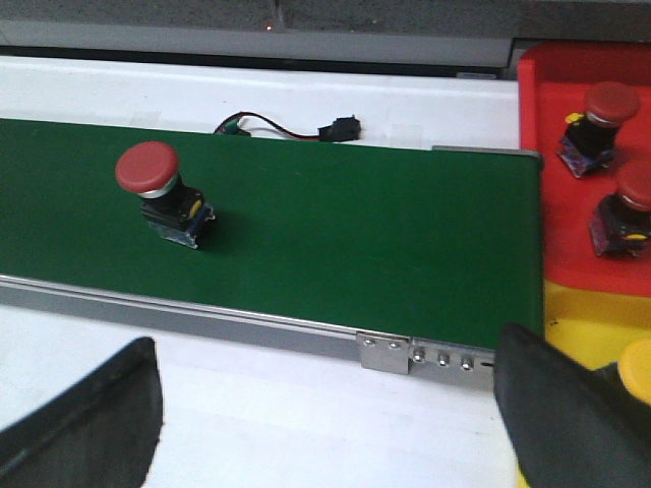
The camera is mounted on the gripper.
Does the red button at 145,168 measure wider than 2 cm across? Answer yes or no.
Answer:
Yes.
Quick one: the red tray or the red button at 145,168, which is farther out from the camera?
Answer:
The red tray.
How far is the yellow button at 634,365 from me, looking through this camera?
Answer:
Roughly 26.9 cm.
